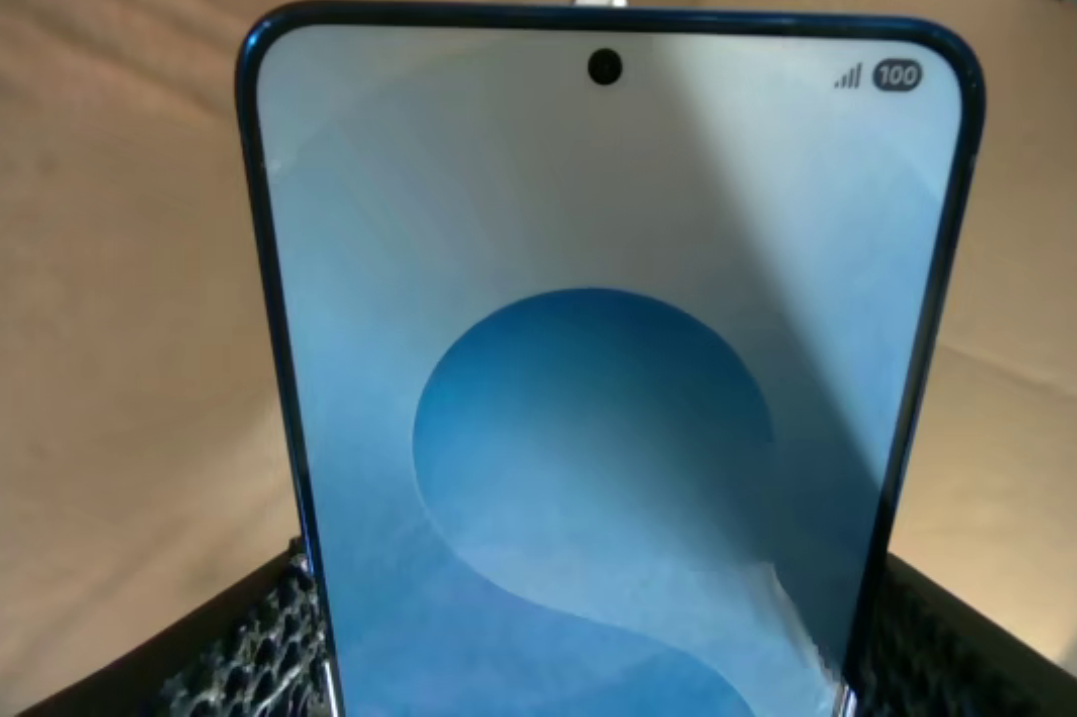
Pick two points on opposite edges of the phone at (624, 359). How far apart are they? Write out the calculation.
Actual size ≈ 7.6 cm
Endpoints: (276, 358), (927, 361)
Apparent size = sqrt((927 - 276)^2 + (361 - 358)^2) = 651 px
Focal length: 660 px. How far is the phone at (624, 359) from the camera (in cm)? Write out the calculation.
Depth = focal length * actual size / apparent size = 660 * 7.6 / 651 = 7.7 cm
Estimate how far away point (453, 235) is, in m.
0.072
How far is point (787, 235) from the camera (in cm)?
7.1
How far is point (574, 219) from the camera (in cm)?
7.1
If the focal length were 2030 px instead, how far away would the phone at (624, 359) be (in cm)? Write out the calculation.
Depth = focal length * actual size / apparent size = 2030 * 7.6 / 651 = 23.7 cm
